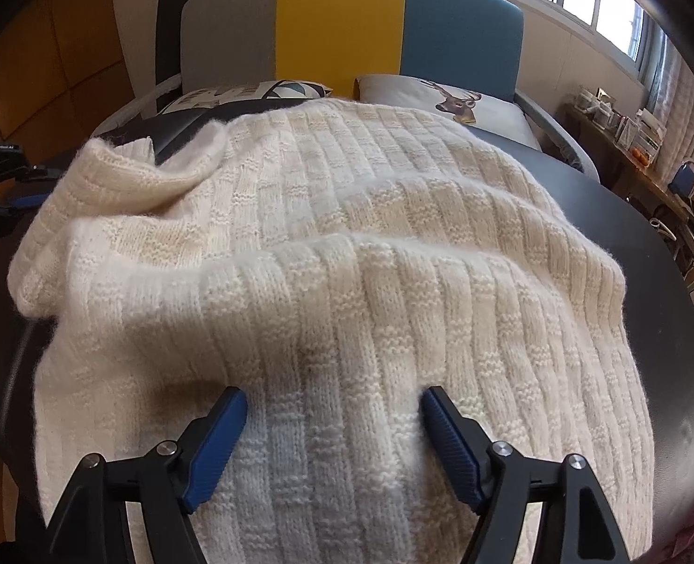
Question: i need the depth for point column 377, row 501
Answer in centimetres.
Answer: Its depth is about 7.8 centimetres.

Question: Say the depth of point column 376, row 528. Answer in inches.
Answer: It's 2.8 inches away.

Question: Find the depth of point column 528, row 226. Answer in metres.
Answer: The camera is 0.148 metres from point column 528, row 226.

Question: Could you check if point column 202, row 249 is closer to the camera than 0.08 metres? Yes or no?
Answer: no

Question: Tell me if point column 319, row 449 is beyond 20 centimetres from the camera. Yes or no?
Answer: no

